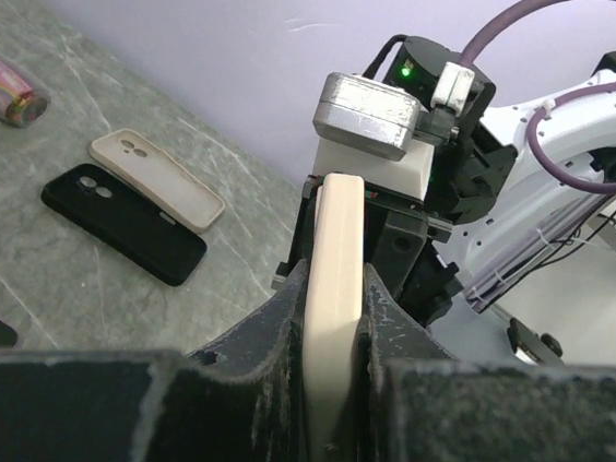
Measure the phone near column 86, row 193 for me, longest side.
15.4 centimeters
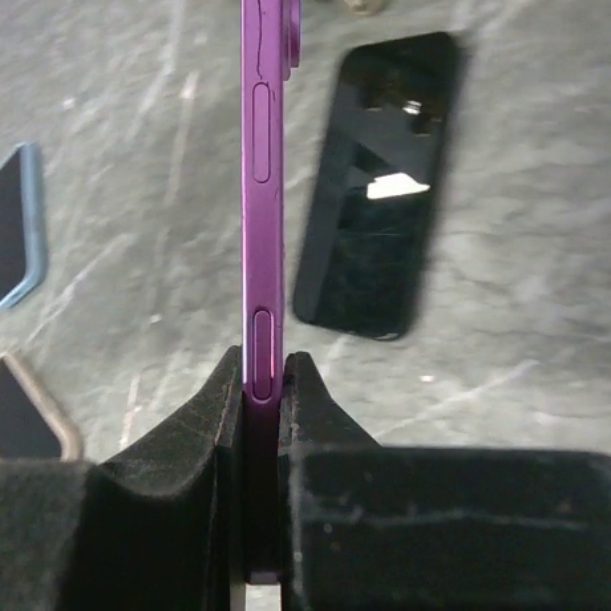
Measure the black phone near column 375, row 198 for me, longest side.
14.9 centimeters
